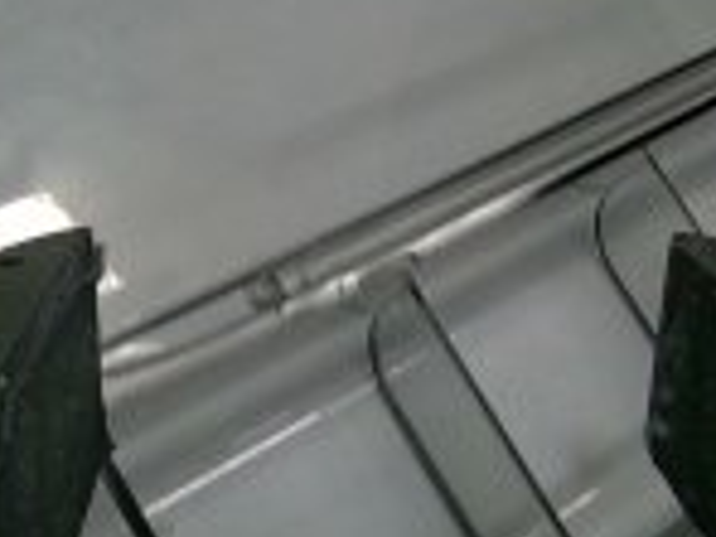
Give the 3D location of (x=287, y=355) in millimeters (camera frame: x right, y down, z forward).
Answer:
(-12, 15, 176)

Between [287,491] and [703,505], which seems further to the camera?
[287,491]

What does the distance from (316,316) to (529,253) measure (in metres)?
0.05

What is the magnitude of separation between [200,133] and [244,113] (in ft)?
0.03

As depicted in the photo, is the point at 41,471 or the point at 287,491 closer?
the point at 41,471

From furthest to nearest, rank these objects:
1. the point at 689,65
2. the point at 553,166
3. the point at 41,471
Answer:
the point at 689,65, the point at 553,166, the point at 41,471

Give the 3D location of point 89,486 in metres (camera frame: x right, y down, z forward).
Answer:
(-0.026, 0.021, 0.098)

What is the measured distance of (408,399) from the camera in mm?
184

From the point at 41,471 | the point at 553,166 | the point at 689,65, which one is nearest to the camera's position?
the point at 41,471

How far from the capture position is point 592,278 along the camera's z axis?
0.690 feet

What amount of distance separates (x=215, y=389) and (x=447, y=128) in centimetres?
7.6

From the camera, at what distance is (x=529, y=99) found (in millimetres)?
224

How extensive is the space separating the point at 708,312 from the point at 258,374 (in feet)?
0.30

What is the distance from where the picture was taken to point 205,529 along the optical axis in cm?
16.3

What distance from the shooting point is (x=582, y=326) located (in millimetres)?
205

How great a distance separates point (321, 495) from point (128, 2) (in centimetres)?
9.8

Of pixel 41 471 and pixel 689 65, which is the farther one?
pixel 689 65

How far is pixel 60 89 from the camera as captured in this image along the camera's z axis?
183mm

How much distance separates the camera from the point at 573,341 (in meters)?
0.20

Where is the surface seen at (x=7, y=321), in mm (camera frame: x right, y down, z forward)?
(-28, 4, 83)

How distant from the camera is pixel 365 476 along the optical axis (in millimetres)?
176

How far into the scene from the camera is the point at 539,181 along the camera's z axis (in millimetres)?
159

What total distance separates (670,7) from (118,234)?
0.479 ft
